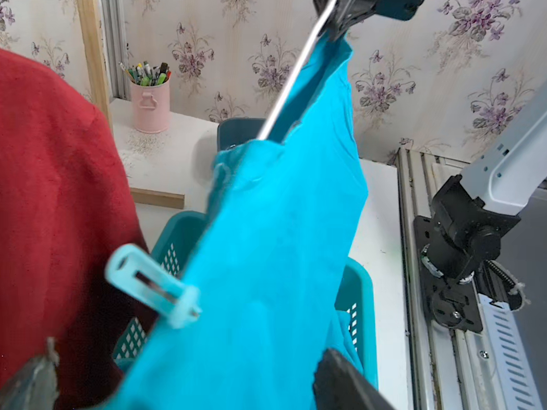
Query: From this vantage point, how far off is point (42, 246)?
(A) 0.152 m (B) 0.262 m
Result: (A) 0.152 m
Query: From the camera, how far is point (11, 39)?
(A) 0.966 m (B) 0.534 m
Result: (B) 0.534 m
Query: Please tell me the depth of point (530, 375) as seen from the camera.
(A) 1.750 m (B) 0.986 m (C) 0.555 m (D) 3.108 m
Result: (C) 0.555 m
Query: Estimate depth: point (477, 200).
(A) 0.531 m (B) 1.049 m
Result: (A) 0.531 m
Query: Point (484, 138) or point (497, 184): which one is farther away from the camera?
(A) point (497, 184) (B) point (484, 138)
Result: (B) point (484, 138)
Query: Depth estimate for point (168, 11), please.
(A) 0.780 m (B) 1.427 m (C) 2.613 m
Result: (A) 0.780 m
